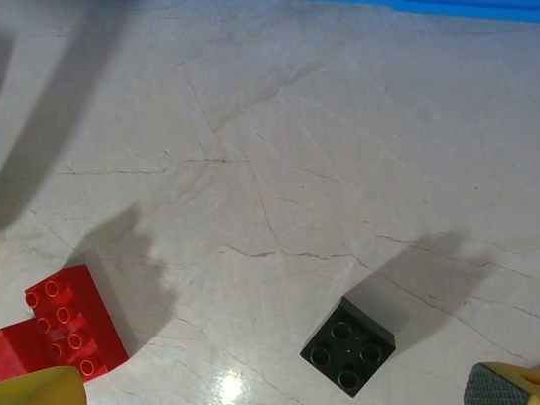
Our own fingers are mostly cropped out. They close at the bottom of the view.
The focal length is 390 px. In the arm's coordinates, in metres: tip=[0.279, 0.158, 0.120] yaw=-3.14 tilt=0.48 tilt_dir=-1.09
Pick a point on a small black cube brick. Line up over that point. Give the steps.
Small black cube brick: pixel (349, 347)
Where the gripper would land: (324, 300)
Offset right in the picture ≈ 0.014 m
Offset up in the picture ≈ -0.017 m
Picture right, in the arm's axes = (cos(yaw), sin(yaw)) = (cos(-3.14), sin(-3.14)) = (-1.000, -0.002)
Picture up, in the arm's axes = (-sin(yaw), cos(yaw)) = (0.002, -1.000)
Move = offset right × picture right + offset up × picture up = 0.014 × (-1.000, -0.002) + (-0.017) × (0.002, -1.000) = (-0.014, 0.017) m
Target = tip + move = (0.279, 0.158) + (-0.014, 0.017) = (0.265, 0.175) m
Length of the move = √((-0.014)² + 0.017²) = 0.022 m
Lined up before the move (within 0.02 m)? 0.022 ≥ 0.02, so no
